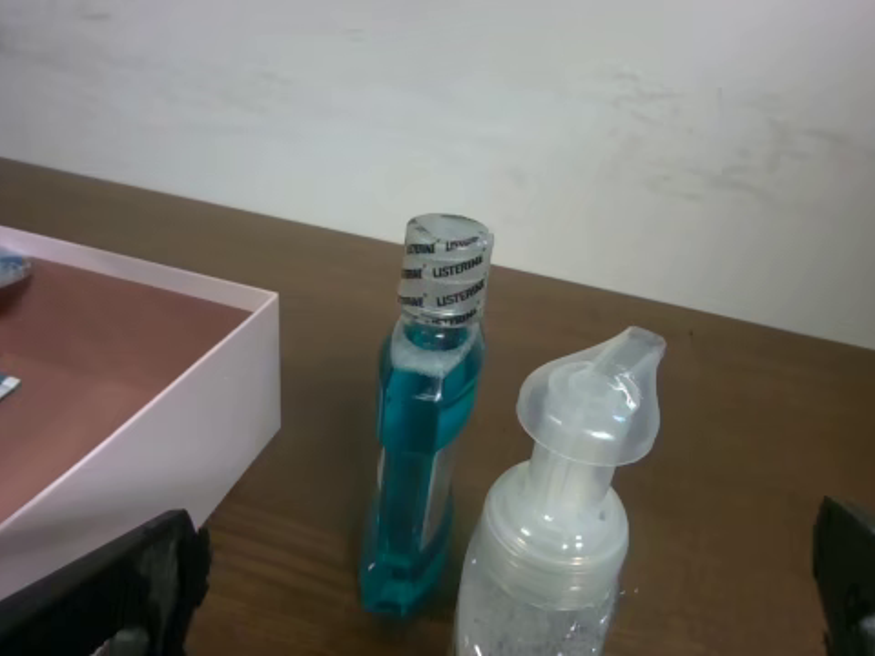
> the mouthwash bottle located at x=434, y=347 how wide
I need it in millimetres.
32
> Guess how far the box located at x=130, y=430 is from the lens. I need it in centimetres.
21.8
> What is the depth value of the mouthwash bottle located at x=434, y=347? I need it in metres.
0.209
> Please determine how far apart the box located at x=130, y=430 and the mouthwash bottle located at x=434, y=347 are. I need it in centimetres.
11.8
